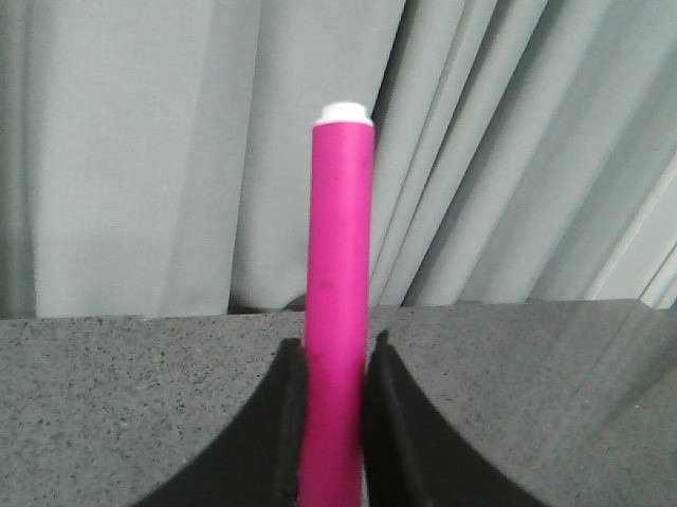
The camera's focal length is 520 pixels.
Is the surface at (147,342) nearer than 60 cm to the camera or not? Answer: yes
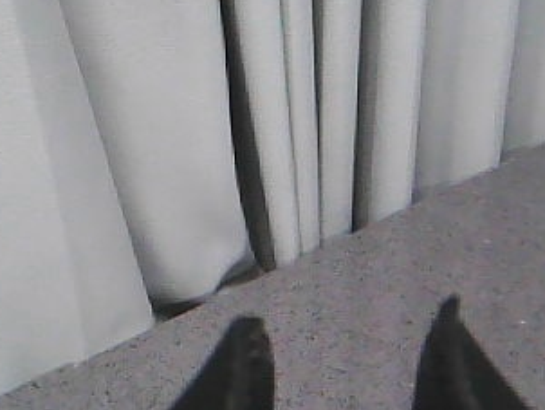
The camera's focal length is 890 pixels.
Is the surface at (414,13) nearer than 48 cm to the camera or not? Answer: no
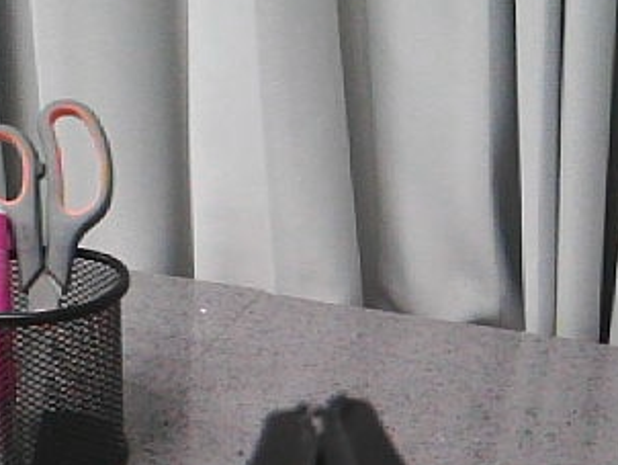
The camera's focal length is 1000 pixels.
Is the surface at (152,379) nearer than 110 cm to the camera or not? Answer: yes
